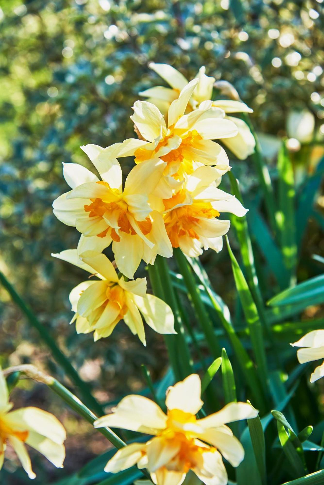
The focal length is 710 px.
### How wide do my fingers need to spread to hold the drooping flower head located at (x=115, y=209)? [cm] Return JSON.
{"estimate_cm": 7.4}

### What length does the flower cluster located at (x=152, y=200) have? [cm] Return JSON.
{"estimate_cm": 15.6}

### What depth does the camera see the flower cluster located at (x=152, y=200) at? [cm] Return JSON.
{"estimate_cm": 38.5}

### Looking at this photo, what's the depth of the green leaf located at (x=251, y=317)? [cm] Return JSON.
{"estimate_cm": 48.8}

